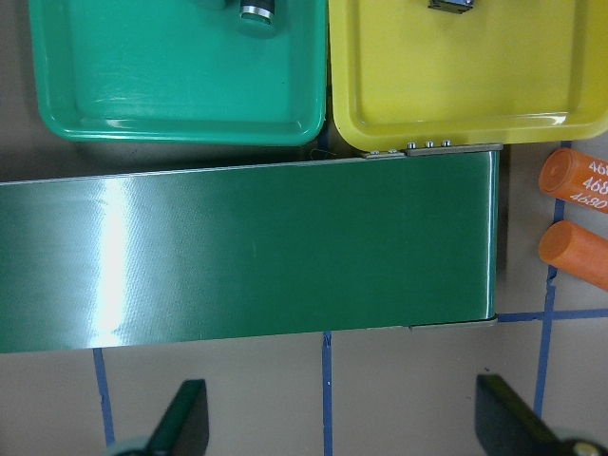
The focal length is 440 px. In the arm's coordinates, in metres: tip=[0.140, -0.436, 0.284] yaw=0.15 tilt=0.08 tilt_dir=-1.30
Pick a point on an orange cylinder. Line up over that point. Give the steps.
Orange cylinder: pixel (573, 249)
Spot straight below the gripper: (318, 251)
Gap right in the picture ≈ 0.245 m
Gap up in the picture ≈ -0.012 m
Picture right, in the arm's axes = (cos(yaw), sin(yaw)) = (cos(0.15), sin(0.15)) = (0.989, 0.149)
Picture up, in the arm's axes = (-sin(yaw), cos(yaw)) = (-0.149, 0.989)
Move = gap right * picture right + gap up * picture up = 0.245 * (0.989, 0.149) + (-0.012) * (-0.149, 0.989) = (0.244, 0.025) m
Target = tip + move = (0.140, -0.436) + (0.244, 0.025) = (0.384, -0.411) m
Distance to move = sqrt(0.244^2 + 0.025^2) = 0.245 m
Already lined up (within 0.02 m)? 0.245 >= 0.02, so no
